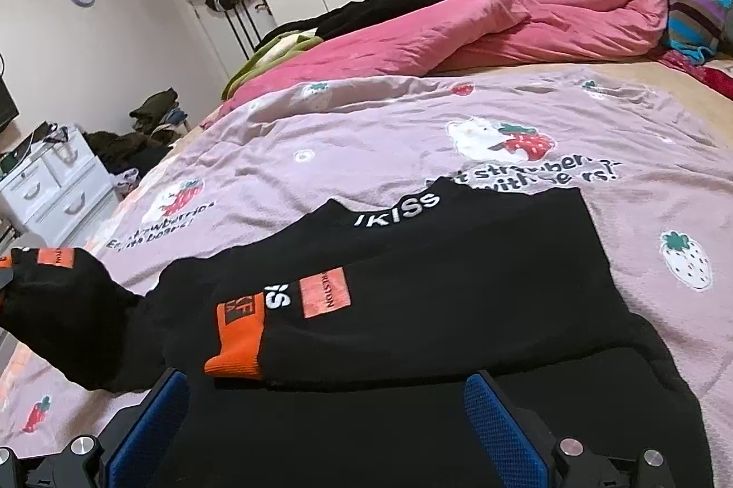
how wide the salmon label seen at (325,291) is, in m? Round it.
0.04 metres.
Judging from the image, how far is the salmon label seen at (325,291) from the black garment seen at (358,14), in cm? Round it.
94 centimetres.
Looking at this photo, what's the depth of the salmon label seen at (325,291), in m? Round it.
0.30 metres.
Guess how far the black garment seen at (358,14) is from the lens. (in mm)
792 millimetres.
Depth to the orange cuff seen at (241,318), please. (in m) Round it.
0.30 metres.
